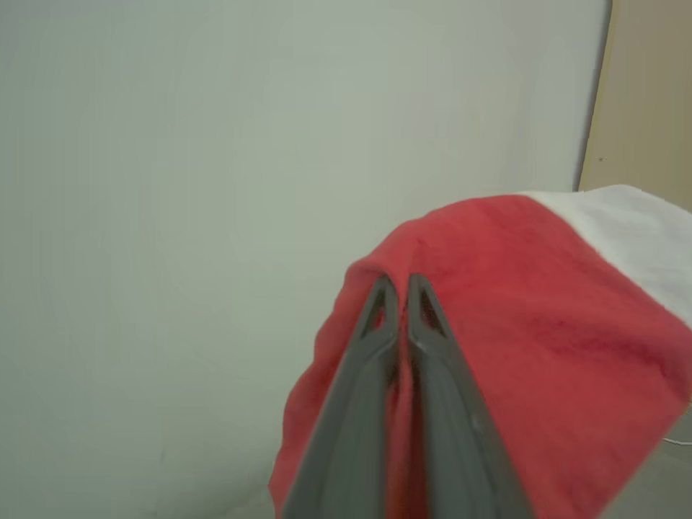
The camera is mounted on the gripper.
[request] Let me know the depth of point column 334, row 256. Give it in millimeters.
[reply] Roughly 552 mm.
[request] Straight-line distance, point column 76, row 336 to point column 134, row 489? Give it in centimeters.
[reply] Roughly 21.8 cm.
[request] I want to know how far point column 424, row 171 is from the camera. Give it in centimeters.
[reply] Roughly 63.1 cm.
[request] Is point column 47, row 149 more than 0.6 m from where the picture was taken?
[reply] No.
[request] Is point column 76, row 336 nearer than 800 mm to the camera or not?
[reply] Yes.
